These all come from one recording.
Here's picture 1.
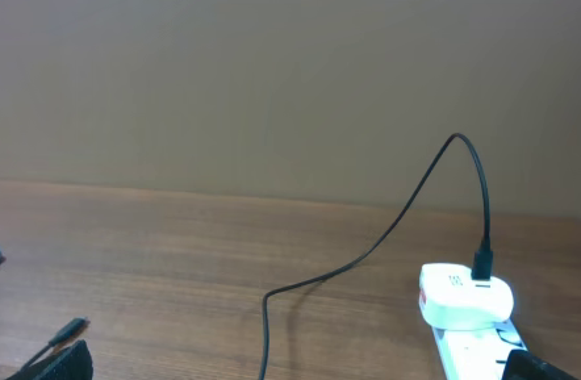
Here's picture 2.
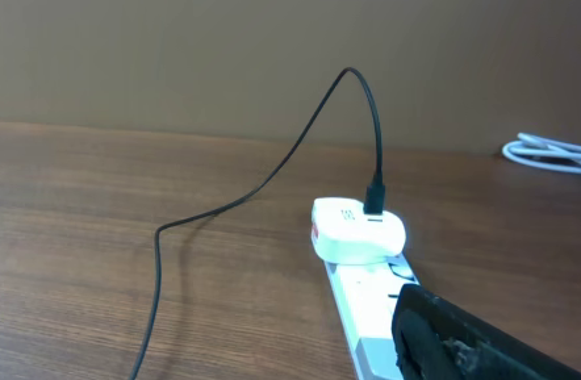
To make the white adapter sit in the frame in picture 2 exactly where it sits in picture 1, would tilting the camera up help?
yes
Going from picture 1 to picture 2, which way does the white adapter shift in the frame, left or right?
left
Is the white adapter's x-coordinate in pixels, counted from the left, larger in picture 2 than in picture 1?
no
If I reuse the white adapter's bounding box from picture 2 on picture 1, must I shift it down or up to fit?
down
